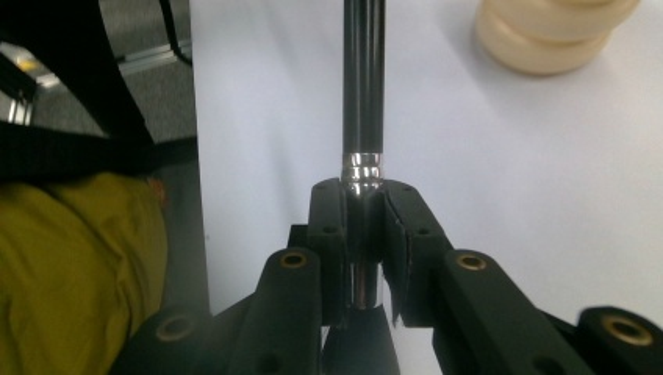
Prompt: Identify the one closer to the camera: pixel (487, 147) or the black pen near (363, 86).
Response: the black pen near (363, 86)

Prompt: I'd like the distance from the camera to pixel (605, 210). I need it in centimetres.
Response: 22.6 cm

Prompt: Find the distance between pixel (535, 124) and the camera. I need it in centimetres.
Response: 25.9 cm

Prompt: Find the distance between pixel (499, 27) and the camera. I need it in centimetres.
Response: 26.4 cm

